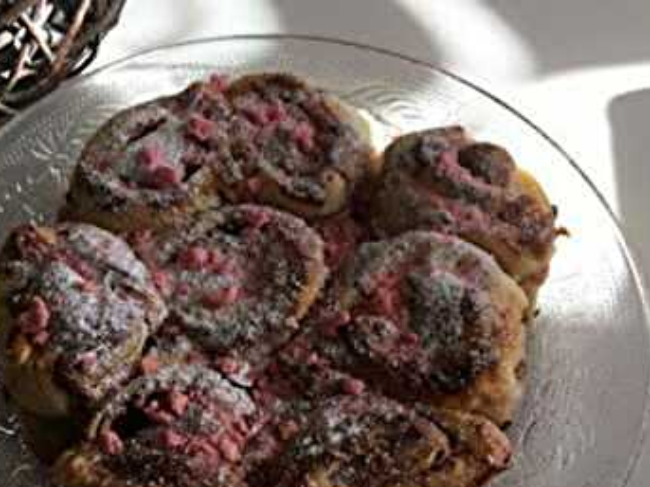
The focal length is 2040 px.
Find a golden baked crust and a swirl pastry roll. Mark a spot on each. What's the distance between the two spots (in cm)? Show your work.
Golden baked crust: at (270, 321), depth ≈ 78.8 cm
Swirl pastry roll: at (374, 468), depth ≈ 73.8 cm
Difference across the image ≈ 6.5 cm
Depth difference = 78.8 - 73.8 = 5.0 cm
Straight-line distance = √(difference across the image² + depth difference²) = √(6.5² + 5.0²) = 8.2 cm
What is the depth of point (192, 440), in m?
0.747
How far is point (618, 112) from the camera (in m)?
0.942
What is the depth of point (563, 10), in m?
0.988
